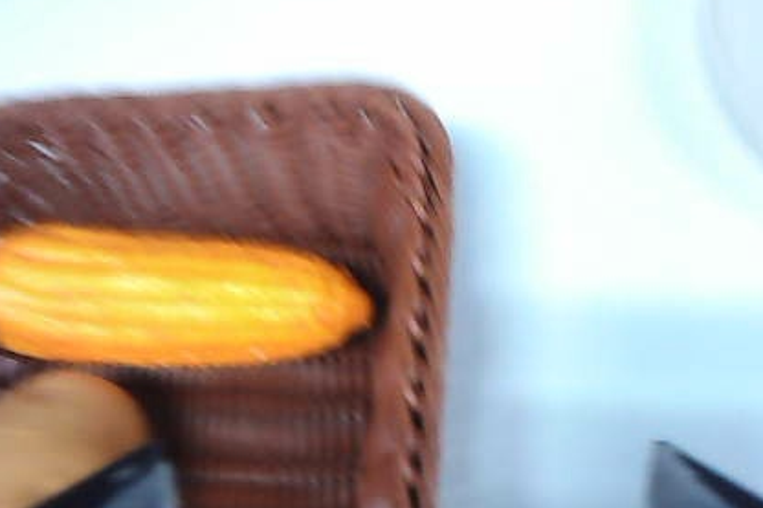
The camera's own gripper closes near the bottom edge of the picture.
[INFO] the potato distance from fingertips (centimeters): 16.5
[INFO] the corn left or right of hand: left
[INFO] approach-axis distance from the gripper tips to the corn (centimeters): 14.9
